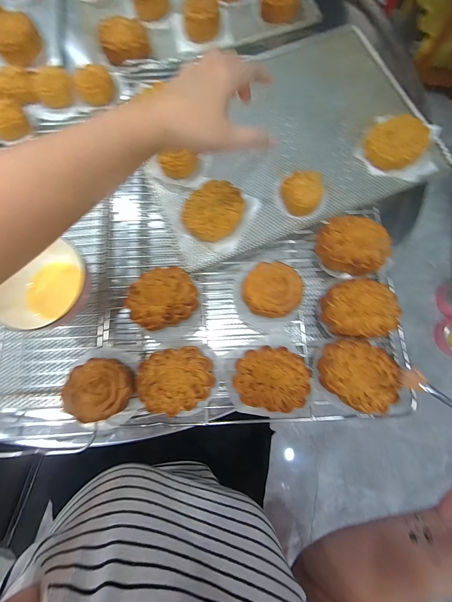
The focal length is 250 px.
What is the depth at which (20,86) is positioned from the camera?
39.8 cm

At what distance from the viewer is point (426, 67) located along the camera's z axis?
4.486 ft

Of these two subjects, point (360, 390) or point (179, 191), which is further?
point (179, 191)

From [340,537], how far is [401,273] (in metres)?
1.455

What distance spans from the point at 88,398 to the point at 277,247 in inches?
12.56

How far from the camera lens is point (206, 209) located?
33.6cm

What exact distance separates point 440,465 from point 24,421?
133.3cm

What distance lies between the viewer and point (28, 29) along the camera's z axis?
45.2cm

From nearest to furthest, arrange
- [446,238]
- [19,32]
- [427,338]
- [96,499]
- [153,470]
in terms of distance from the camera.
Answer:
[96,499], [153,470], [19,32], [427,338], [446,238]

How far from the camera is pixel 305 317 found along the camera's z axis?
36.5 cm

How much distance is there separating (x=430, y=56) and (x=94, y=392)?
2130 millimetres

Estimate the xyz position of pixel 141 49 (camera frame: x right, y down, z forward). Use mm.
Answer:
(-152, -451, 454)

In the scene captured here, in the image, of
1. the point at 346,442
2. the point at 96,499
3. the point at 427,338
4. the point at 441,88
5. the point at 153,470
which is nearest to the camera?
the point at 96,499

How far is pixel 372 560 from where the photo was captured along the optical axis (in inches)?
10.25

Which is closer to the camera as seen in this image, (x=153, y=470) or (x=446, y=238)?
(x=153, y=470)

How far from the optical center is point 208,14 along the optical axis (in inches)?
18.15

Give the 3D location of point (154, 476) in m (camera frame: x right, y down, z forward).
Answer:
(-0.078, 0.190, 0.268)

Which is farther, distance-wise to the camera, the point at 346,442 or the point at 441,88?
the point at 441,88

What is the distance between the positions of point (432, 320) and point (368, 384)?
1066mm

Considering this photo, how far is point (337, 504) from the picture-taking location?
0.899 m

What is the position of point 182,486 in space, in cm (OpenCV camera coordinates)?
(-4.8, 20.5, 27.3)

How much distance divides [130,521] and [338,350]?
26.5 cm

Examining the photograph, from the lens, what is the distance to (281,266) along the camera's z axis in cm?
31.6
